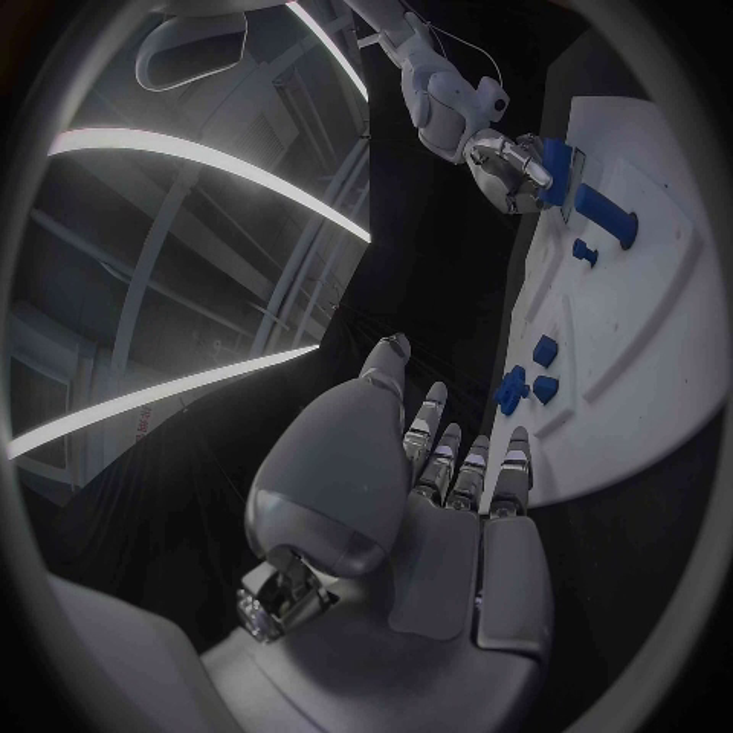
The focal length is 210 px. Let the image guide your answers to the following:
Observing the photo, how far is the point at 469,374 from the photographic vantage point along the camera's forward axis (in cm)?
106.1

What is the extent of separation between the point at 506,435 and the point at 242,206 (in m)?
2.772

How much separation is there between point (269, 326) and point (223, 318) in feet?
1.879

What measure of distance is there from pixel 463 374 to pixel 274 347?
2240 mm

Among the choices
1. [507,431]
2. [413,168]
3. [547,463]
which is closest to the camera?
[547,463]

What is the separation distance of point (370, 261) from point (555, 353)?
174.8 centimetres

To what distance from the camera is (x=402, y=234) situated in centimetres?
153.8

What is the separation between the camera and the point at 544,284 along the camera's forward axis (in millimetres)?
204

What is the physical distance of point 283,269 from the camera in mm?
2519

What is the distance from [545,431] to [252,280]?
2.697 metres

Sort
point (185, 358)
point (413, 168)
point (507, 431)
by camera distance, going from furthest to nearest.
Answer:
point (185, 358)
point (413, 168)
point (507, 431)

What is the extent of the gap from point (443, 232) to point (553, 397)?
1.478 metres

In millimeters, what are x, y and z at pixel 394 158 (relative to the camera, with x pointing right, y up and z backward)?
(192, 1253, -1230)

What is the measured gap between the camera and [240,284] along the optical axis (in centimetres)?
208.1

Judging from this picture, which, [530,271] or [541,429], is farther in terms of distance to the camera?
[530,271]

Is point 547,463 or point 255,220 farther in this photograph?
point 255,220

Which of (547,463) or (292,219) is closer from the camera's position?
(547,463)

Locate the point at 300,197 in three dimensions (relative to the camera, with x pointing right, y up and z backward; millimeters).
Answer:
(-631, 1253, -1592)

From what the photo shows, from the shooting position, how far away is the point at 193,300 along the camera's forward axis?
5.453ft

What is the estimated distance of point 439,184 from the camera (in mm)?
1146

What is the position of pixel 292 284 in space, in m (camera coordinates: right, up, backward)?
(-0.971, 0.849, -2.438)

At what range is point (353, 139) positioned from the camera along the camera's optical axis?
8.223 ft

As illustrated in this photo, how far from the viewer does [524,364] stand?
233mm
